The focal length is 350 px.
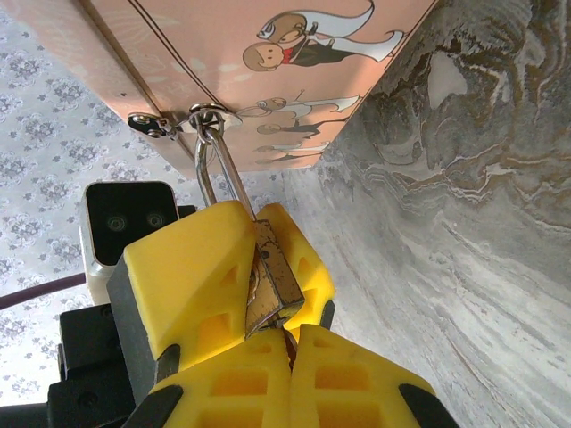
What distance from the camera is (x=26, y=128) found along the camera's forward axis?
63.8 cm

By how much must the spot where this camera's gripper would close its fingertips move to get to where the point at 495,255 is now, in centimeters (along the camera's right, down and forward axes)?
(6.6, -2.2, 1.8)

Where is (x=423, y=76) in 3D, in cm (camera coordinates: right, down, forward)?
(5.1, -5.1, 12.8)

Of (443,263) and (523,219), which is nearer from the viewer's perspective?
(523,219)

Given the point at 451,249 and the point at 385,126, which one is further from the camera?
the point at 385,126

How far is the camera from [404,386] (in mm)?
62

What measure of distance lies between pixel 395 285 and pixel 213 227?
0.145m

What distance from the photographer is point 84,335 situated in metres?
0.128

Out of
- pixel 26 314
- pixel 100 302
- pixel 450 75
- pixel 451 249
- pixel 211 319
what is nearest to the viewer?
pixel 211 319

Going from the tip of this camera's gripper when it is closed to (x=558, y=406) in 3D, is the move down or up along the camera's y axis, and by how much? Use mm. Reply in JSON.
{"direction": "down", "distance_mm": 20}

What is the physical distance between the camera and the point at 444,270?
0.145 m

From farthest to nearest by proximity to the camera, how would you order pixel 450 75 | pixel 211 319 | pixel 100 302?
pixel 100 302 > pixel 450 75 > pixel 211 319

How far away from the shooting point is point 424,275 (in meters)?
0.164

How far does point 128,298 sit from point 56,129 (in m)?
0.691

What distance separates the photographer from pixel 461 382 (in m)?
0.150

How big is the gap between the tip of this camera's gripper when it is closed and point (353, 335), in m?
0.268

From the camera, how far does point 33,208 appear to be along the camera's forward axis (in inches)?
25.27

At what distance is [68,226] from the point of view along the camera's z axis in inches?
25.55

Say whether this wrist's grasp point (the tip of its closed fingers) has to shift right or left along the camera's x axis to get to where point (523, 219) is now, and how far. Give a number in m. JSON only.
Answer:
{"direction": "right", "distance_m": 0.065}

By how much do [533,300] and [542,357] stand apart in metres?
0.018

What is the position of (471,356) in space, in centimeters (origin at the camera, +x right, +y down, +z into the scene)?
(7.4, 5.7, 13.8)

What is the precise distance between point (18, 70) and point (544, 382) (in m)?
0.840

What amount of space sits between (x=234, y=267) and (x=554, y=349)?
3.59 inches

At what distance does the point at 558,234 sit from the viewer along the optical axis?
0.086 metres

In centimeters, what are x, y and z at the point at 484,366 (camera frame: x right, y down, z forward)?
(7.5, 5.8, 13.1)

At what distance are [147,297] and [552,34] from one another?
114 millimetres

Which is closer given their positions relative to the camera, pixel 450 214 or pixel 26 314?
pixel 450 214
